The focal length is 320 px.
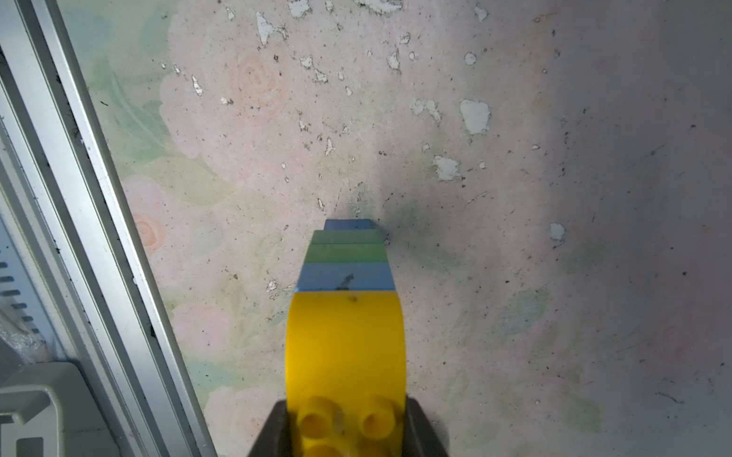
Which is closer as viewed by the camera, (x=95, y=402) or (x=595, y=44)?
(x=595, y=44)

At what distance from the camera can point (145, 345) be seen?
247 millimetres

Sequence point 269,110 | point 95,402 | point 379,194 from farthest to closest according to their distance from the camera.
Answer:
1. point 95,402
2. point 379,194
3. point 269,110

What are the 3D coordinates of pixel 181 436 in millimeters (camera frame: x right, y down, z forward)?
(-166, 175, 272)

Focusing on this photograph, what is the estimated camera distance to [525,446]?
30.7 cm

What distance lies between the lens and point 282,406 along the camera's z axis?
0.086 m

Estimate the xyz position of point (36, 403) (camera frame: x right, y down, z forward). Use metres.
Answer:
(-0.247, 0.122, 0.216)

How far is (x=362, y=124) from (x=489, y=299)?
159mm

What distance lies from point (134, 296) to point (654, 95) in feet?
1.289

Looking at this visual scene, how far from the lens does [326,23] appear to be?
0.195 m

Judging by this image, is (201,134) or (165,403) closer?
(201,134)

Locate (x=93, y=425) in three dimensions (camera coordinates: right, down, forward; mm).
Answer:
(-231, 156, 249)

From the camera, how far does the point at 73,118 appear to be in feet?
0.654

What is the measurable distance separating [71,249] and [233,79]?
17.3 cm

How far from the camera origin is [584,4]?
20.7 cm

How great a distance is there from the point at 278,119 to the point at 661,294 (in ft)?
1.040

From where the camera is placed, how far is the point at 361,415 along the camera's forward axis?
3.17 inches

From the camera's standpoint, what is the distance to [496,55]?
210 millimetres

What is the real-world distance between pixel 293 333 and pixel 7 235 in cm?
27.7

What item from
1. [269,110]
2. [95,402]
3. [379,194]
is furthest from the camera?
[95,402]

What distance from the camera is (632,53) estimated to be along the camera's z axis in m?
0.218

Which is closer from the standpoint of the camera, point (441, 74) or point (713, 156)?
point (441, 74)

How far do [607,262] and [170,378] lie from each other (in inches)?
14.24
